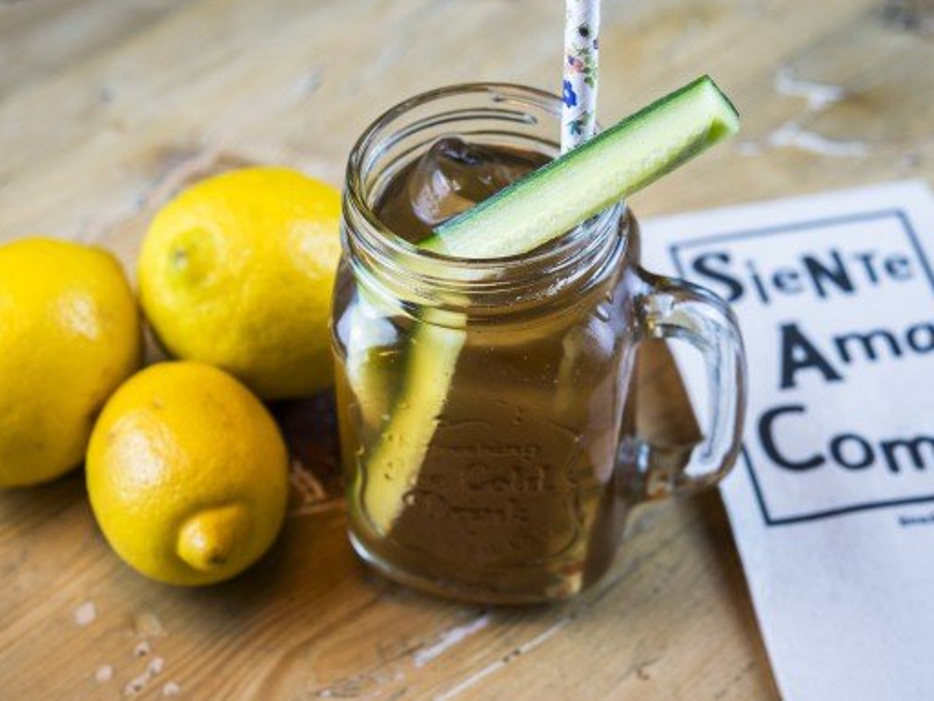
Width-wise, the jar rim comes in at 7 centimeters.
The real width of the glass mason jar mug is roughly 11 centimeters.
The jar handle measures 3 centimeters across.
